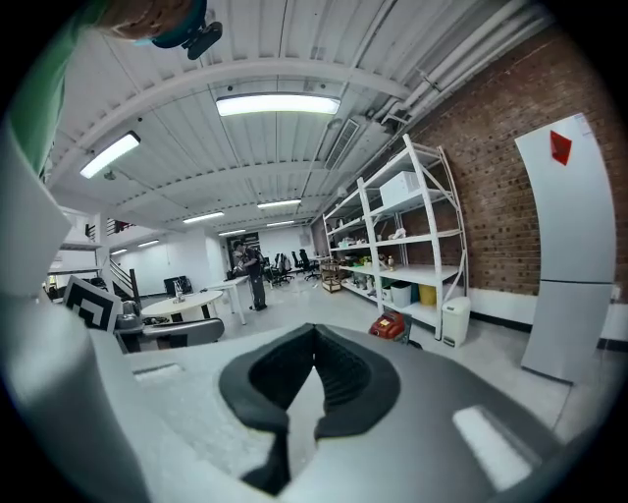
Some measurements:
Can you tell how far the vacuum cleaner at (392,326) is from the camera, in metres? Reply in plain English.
The vacuum cleaner at (392,326) appears at a camera distance of 0.931 m.
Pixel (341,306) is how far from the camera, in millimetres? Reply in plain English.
Looking through the camera, pixel (341,306) is about 2512 mm away.
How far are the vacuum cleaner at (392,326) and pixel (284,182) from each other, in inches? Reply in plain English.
The actual distance between the vacuum cleaner at (392,326) and pixel (284,182) is close to 142.1 in.
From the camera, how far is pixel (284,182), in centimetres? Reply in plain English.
The camera sees pixel (284,182) at a depth of 343.5 cm.
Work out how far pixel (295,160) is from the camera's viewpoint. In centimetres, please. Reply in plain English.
Pixel (295,160) appears at a camera distance of 265.2 cm.
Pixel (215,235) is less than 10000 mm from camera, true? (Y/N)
Y
